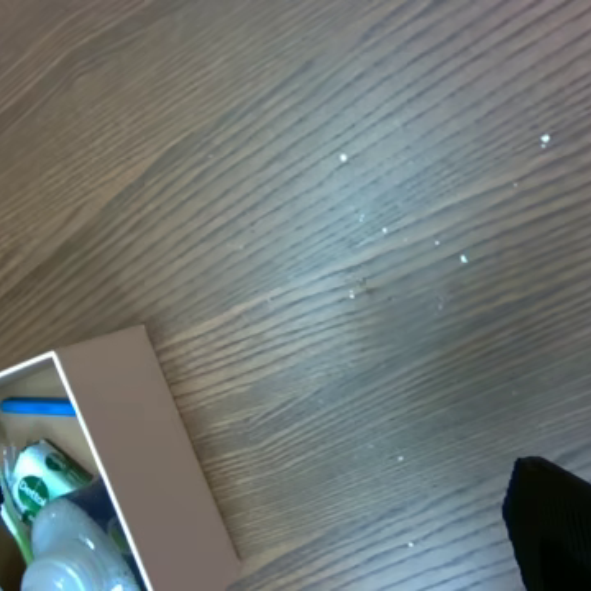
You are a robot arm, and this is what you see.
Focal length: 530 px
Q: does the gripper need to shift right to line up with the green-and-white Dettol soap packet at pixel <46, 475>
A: No.
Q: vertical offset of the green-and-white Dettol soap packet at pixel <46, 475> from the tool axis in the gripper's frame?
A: 21.4 centimeters down.
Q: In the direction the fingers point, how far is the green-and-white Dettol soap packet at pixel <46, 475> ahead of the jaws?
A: ~22.8 centimeters.
